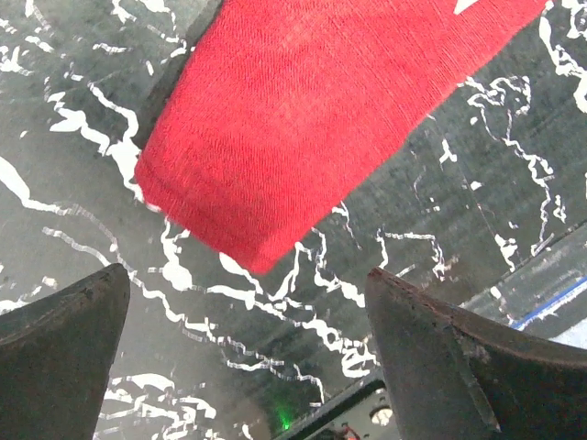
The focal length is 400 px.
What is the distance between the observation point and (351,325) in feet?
0.920

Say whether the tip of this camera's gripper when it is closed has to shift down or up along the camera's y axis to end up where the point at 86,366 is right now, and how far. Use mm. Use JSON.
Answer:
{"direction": "down", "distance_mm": 22}

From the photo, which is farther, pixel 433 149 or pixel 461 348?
pixel 433 149

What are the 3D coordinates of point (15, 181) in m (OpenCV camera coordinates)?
(-0.117, -0.017, 0.155)

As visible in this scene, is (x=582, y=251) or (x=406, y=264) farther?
(x=582, y=251)

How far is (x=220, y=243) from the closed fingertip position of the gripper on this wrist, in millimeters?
35

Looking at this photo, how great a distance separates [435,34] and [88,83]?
0.433 feet

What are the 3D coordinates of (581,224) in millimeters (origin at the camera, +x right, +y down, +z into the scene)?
(201, 3, 299)

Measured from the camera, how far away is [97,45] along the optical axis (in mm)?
141

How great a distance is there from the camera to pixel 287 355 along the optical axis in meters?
0.276

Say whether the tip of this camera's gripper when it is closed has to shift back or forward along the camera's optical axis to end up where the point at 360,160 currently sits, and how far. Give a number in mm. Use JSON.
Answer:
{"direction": "forward", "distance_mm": 28}

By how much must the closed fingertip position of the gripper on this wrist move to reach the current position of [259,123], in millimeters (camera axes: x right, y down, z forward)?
(5, -57, 7)

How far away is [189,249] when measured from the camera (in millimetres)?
202

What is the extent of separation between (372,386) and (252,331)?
0.146 metres

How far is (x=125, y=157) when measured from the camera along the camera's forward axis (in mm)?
166

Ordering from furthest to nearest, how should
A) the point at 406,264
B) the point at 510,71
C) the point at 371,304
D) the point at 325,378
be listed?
the point at 325,378 > the point at 406,264 > the point at 510,71 > the point at 371,304

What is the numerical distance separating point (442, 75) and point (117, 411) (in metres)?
0.271

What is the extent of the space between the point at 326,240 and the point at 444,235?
0.081 m

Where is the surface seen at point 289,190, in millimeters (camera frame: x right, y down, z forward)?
(-2, -13, 172)

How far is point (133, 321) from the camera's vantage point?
216 mm

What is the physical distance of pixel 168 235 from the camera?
0.194m

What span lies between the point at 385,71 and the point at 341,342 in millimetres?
194

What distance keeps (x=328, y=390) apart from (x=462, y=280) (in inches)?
5.21

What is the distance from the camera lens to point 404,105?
167mm

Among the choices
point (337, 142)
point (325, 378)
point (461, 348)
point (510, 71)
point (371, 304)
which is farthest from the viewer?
point (325, 378)

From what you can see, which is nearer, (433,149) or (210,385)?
(433,149)

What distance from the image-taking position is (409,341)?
0.111 m
